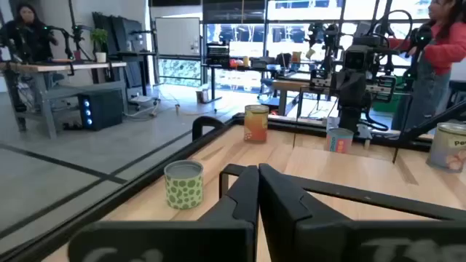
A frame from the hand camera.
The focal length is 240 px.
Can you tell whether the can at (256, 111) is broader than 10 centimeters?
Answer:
no
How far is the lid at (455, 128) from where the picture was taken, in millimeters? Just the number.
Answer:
525
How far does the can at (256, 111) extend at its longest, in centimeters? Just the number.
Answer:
10.2
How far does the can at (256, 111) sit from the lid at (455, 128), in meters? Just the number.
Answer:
0.455
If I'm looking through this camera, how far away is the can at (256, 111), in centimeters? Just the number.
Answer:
64.2
